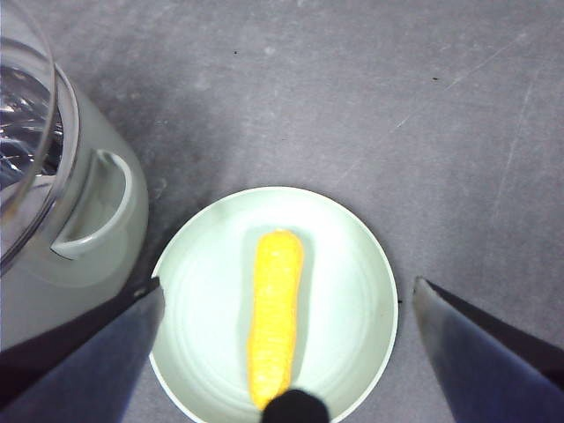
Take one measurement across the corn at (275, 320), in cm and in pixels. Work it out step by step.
Real size ≈ 3.4 cm
Edge pixels: (251, 318), (296, 322)
Size in the image = √((296 - 251)² + (322 - 318)²) = 45 px
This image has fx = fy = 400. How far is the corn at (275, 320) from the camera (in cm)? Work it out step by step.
Distance from the camera = focal length × real size / size in the image = 400 × 3.4 / 45 = 30.2 cm
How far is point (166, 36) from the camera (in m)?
0.48
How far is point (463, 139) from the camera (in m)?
0.39
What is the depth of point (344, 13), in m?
0.48
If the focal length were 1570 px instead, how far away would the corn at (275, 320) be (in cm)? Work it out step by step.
Distance from the camera = focal length × real size / size in the image = 1570 × 3.4 / 45 = 118.6 cm
